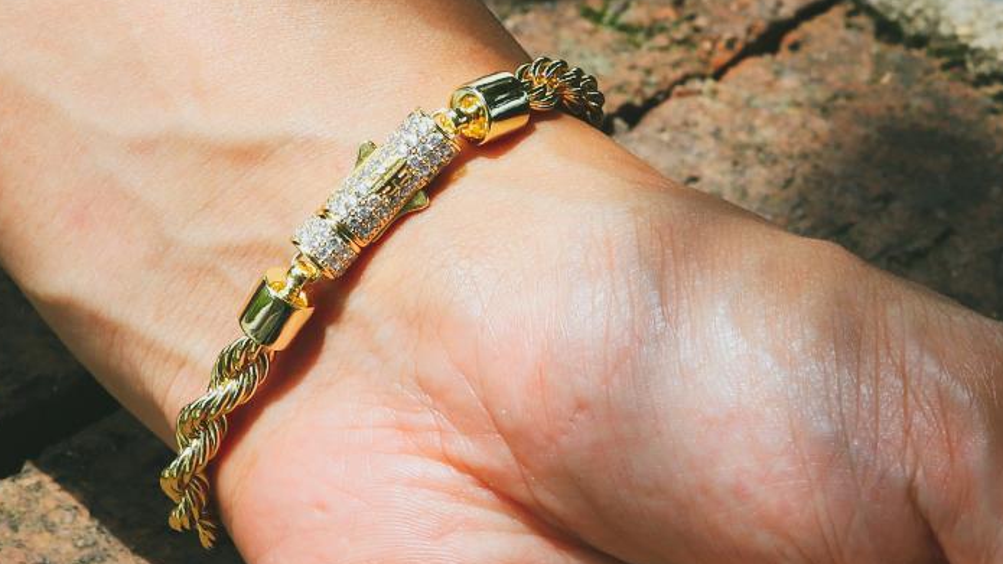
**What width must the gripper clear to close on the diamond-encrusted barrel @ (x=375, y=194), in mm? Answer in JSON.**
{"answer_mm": 7}

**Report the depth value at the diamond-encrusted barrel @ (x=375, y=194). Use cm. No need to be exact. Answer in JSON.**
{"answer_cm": 28}

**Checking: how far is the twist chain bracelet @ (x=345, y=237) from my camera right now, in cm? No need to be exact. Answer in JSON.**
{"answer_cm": 28}

